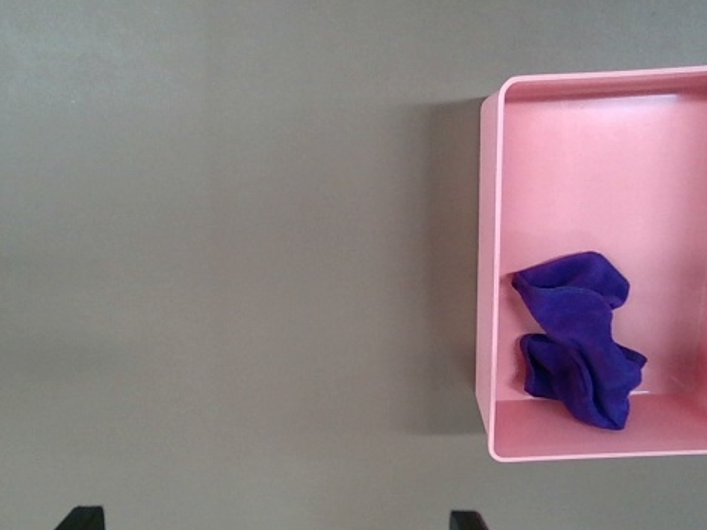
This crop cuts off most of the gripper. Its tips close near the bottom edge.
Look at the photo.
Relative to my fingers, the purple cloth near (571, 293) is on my right.
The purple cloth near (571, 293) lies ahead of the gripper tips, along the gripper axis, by 37 centimeters.
